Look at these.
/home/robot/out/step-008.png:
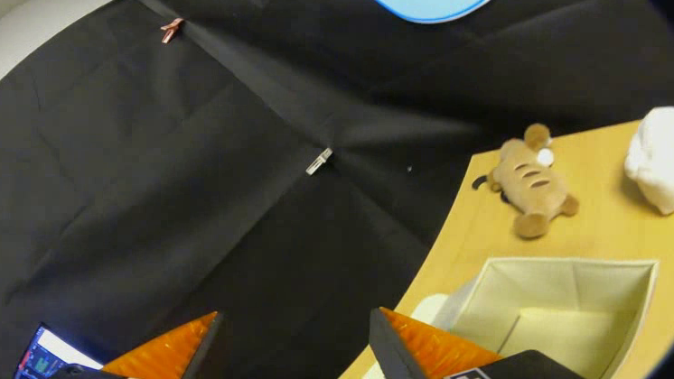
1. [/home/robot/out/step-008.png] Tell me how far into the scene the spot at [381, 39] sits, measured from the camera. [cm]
Roughly 60.2cm.
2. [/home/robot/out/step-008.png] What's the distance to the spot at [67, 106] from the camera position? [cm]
Roughly 60.1cm.
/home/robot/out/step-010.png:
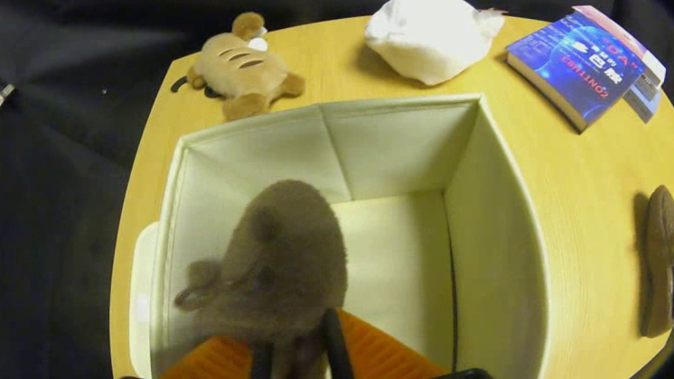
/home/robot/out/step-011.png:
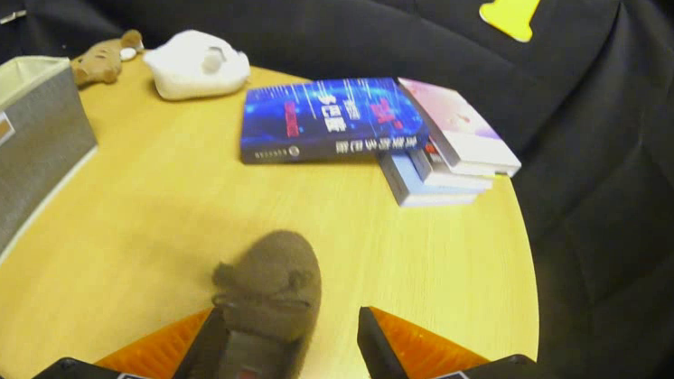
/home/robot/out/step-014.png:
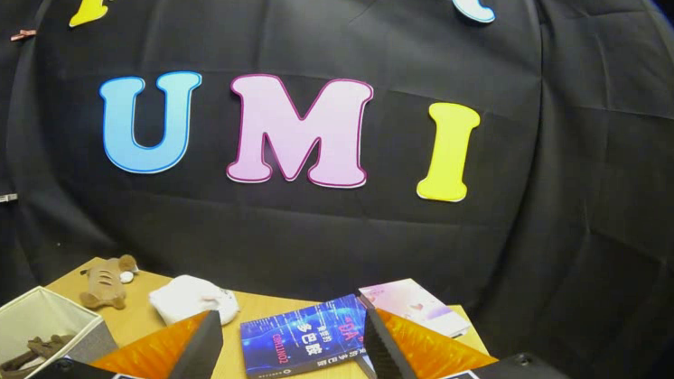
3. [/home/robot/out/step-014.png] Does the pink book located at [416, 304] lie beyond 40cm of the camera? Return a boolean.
True
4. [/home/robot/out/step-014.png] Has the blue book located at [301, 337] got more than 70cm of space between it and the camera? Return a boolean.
False
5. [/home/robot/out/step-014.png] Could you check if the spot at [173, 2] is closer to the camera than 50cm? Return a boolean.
False
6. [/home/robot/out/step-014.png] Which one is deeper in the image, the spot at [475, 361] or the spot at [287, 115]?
The spot at [287, 115].
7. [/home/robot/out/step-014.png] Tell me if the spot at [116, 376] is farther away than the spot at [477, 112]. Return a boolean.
False
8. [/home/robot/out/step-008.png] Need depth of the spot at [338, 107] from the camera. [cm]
Roughly 87.0cm.
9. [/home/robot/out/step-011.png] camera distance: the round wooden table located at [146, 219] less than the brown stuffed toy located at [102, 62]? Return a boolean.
True
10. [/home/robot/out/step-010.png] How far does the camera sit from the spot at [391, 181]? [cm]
Roughly 26.9cm.
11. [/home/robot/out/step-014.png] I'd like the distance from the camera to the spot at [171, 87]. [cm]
Roughly 67.1cm.
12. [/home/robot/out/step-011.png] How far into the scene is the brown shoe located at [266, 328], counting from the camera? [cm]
Roughly 21.0cm.
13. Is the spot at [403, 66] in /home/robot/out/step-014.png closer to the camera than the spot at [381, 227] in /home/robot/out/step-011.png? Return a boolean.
False
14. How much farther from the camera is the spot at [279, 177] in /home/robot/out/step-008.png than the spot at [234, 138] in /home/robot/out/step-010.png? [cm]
68.0cm.
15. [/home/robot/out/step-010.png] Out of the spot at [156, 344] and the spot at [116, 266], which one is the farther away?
The spot at [116, 266].
